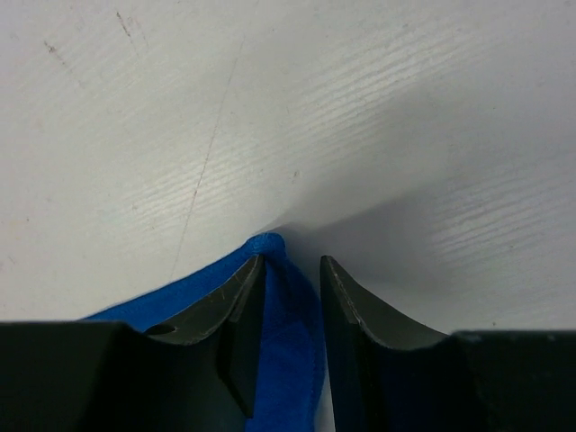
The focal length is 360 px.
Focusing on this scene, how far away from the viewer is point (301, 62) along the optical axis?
132mm

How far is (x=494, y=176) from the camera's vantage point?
0.124 m

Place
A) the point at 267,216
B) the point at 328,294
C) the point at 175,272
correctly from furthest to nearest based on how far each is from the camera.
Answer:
1. the point at 175,272
2. the point at 267,216
3. the point at 328,294

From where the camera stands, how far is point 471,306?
0.139m

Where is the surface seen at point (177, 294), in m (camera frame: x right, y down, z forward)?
(-0.059, 0.037, 0.177)

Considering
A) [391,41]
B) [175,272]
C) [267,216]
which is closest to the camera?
[391,41]

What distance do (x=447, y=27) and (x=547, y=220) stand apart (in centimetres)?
7.5

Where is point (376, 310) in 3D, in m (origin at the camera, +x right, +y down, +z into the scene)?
(0.021, 0.022, 0.089)

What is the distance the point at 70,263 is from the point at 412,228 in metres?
0.183

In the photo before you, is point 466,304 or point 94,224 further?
point 94,224

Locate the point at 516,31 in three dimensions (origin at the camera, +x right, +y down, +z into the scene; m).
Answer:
(0.070, -0.060, 0.111)

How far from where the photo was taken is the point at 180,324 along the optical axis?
0.078 metres

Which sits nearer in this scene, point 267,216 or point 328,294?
point 328,294

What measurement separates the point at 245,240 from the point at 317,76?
0.247ft

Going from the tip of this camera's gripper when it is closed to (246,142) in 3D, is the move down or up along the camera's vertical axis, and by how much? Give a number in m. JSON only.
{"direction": "up", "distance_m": 0.051}

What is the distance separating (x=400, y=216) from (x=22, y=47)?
19.0cm

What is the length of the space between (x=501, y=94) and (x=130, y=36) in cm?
14.7

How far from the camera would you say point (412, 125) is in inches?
5.00

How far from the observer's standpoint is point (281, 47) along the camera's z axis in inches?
5.21

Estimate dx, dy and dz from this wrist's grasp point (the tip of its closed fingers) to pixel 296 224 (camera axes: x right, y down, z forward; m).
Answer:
(0.002, -0.017, 0.001)

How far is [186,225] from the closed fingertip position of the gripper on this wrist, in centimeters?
5.5

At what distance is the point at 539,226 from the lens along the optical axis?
12.4 centimetres

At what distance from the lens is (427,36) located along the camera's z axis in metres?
0.118

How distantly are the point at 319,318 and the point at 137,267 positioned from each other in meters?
0.126

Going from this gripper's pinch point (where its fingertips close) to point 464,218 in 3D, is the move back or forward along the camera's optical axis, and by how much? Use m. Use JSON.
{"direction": "back", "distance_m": 0.019}

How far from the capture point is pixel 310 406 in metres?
0.169

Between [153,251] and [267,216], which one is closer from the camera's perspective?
[267,216]
